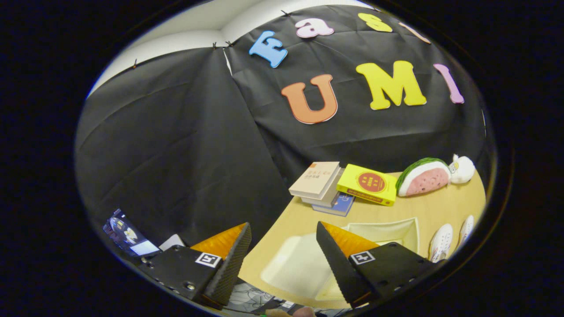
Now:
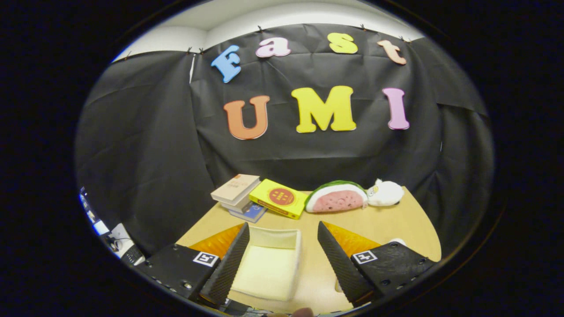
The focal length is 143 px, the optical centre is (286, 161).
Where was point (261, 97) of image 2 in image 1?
[323, 76]
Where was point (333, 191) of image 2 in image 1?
[426, 170]
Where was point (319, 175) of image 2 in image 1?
[402, 154]
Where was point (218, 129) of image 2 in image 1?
[280, 117]
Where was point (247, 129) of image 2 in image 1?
[315, 111]
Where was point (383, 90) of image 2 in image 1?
[434, 66]
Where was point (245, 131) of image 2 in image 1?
[313, 115]
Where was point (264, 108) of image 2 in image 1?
[329, 87]
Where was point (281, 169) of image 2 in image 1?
[360, 152]
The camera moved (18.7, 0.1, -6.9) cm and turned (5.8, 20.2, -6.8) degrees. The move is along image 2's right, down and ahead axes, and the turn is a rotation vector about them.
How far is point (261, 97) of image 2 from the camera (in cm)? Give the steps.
Match in image 1: (323, 76)
Lens distortion: too large to triangulate
Depth ≈ 83.2 cm
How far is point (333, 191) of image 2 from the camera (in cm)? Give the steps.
Match in image 1: (426, 170)
Lens distortion: too large to triangulate
Depth ≈ 59.0 cm
